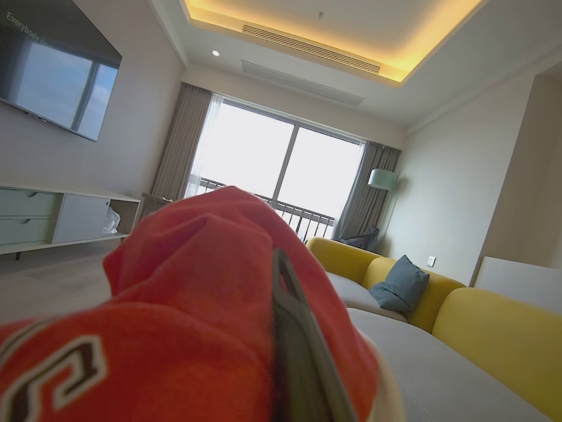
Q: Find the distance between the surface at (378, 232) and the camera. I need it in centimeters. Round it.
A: Close to 342 cm.
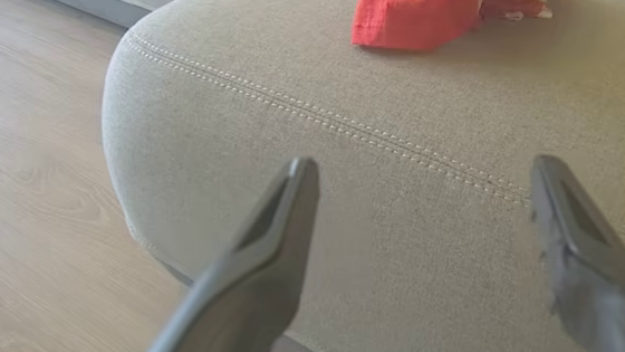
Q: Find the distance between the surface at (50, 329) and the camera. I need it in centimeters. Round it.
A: Close to 70 cm.
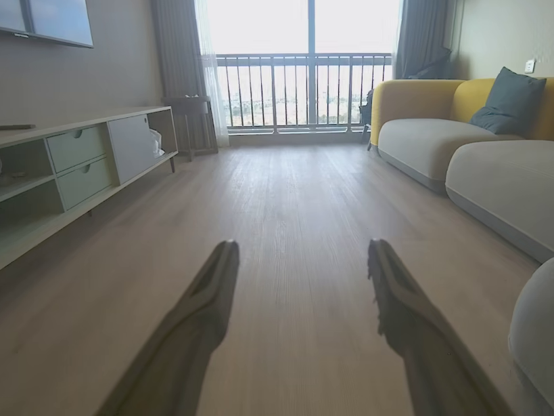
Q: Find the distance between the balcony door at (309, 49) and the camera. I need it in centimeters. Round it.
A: Close to 348 cm.
